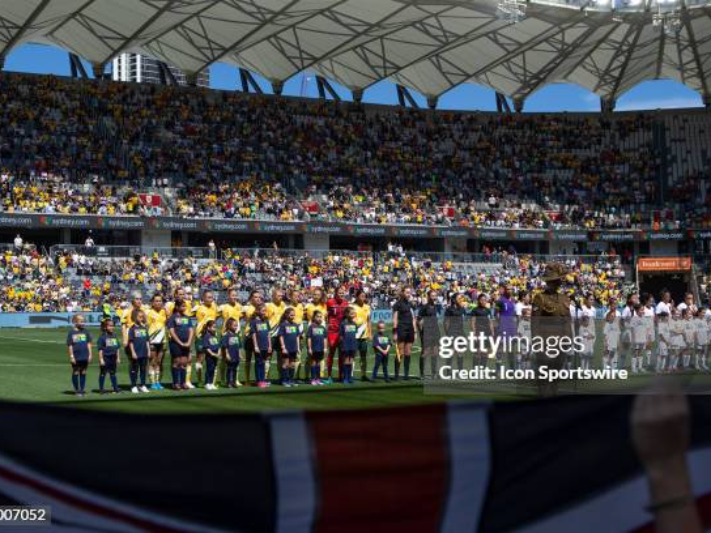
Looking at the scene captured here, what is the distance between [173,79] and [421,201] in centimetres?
1699

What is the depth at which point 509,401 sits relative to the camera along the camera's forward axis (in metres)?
3.02

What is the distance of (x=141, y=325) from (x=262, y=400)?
10.6 feet

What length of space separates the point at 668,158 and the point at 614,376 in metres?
52.0

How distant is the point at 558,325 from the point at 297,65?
44.6 metres

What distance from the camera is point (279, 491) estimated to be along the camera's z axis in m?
2.78

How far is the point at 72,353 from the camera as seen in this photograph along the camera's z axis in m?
16.3

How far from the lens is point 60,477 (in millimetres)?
2725

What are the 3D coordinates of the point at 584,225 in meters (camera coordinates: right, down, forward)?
(14.33, -2.57, 59.00)

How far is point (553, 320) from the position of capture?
11.9 m

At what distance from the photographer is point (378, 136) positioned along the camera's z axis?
60757 millimetres

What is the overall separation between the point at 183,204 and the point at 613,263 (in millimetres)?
25439

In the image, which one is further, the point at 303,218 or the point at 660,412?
the point at 303,218

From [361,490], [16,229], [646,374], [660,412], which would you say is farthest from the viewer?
[16,229]

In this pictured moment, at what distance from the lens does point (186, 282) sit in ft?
137

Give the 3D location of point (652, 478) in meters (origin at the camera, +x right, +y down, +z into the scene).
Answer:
(0.71, 0.51, 2.26)

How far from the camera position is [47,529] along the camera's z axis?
9.09 ft

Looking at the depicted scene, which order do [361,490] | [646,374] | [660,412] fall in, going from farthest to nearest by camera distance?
[646,374], [361,490], [660,412]

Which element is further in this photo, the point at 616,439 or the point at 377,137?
the point at 377,137

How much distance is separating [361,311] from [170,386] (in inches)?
162

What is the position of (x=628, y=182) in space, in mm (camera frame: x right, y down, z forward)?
(18178, -5624, 63014)

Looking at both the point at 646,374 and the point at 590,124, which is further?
the point at 590,124

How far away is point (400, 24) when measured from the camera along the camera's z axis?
46760mm
